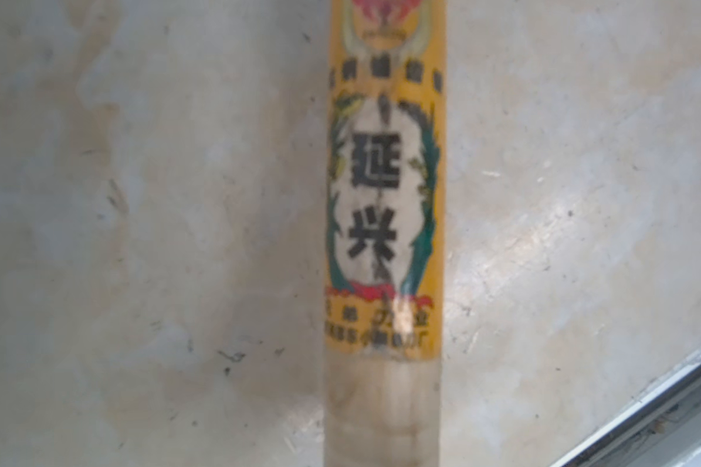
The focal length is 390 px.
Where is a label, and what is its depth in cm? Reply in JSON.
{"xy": [379, 232], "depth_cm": 6.8}
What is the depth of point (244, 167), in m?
0.101
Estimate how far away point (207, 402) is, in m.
0.114
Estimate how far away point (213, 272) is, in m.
0.106
